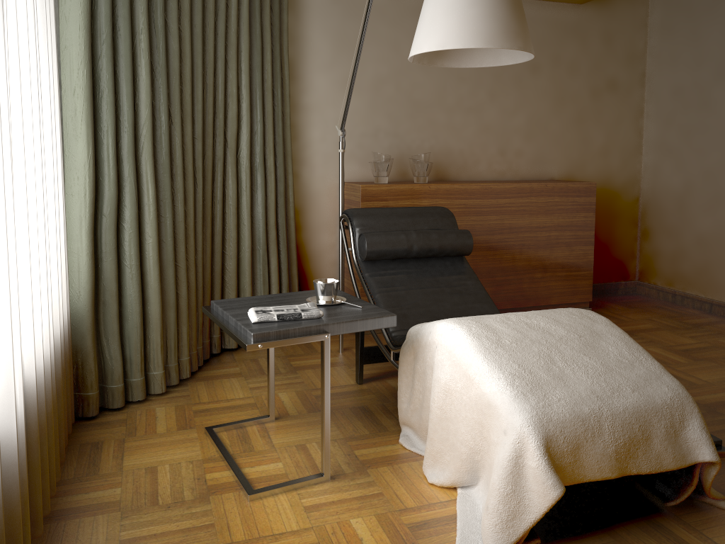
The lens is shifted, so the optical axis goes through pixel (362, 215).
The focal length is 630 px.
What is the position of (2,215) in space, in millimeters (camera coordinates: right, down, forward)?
(-740, 0, 1285)

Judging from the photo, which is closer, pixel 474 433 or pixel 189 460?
pixel 474 433

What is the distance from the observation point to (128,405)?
2.66 metres

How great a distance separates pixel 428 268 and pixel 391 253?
0.70 feet

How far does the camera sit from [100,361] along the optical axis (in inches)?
102

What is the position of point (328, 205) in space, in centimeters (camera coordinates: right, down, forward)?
(-22, -6, 405)

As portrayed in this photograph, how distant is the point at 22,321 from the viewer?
1.61 metres

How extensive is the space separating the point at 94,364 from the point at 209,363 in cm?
78

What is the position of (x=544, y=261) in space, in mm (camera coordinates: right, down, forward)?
(1193, 298, 4109)

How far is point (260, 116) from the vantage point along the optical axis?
3.43 metres

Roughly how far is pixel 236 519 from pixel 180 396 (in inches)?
41.0

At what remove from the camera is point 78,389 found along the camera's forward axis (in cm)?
249

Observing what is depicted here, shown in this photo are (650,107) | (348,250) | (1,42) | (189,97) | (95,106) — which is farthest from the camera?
(650,107)

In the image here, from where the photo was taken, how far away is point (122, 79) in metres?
2.54

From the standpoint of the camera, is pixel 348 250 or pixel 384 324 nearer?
pixel 384 324

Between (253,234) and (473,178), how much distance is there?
1.69 m

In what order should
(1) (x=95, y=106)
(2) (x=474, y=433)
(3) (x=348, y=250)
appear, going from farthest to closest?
(3) (x=348, y=250) > (1) (x=95, y=106) > (2) (x=474, y=433)

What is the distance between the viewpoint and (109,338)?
2.57m

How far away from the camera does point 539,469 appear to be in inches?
63.6

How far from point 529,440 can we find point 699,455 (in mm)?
536

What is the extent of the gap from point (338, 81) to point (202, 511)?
9.10 ft

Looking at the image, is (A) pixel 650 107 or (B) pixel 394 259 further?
(A) pixel 650 107

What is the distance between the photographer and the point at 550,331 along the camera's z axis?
6.71ft
